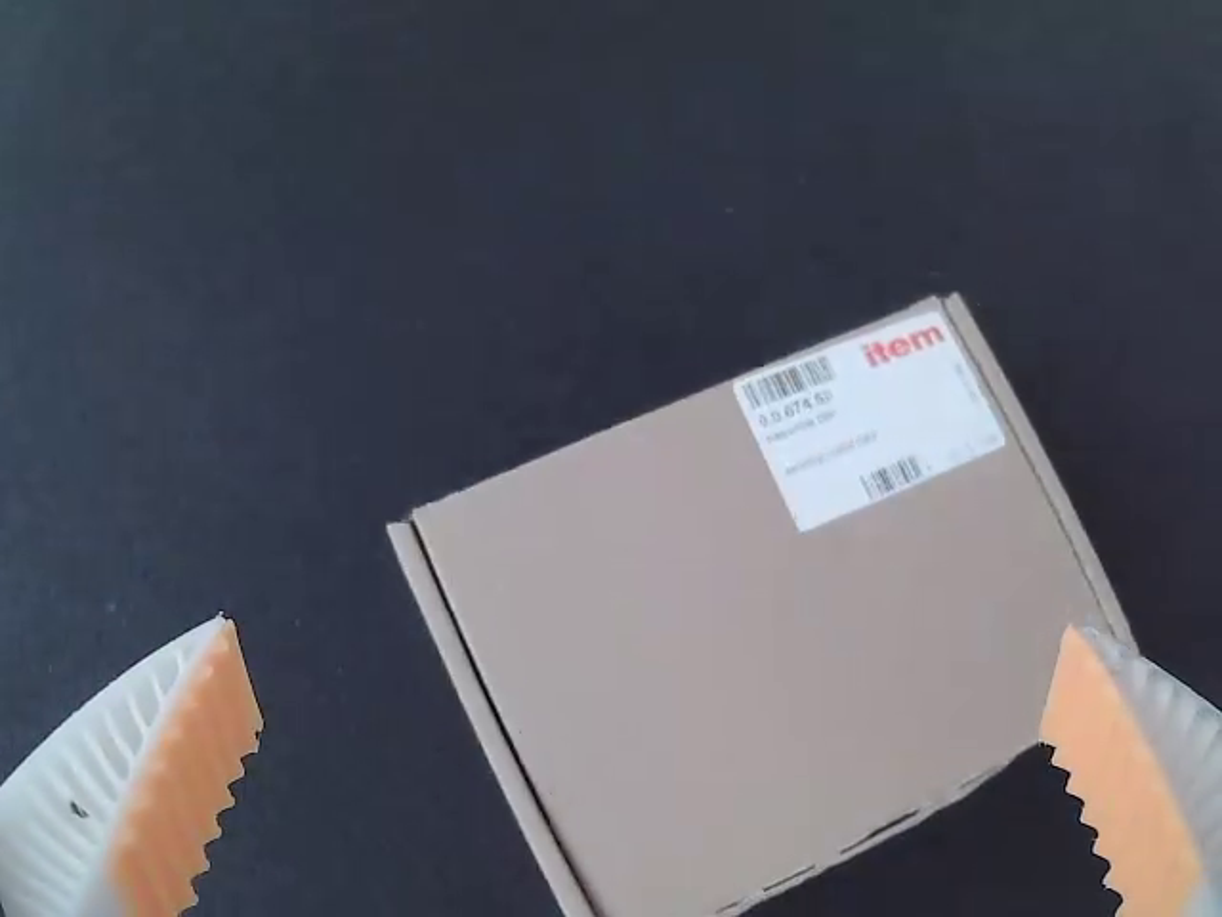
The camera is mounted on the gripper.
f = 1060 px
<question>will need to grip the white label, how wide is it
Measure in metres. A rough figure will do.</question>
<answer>0.04m</answer>
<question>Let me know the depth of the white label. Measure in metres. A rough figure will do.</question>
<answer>0.28m</answer>
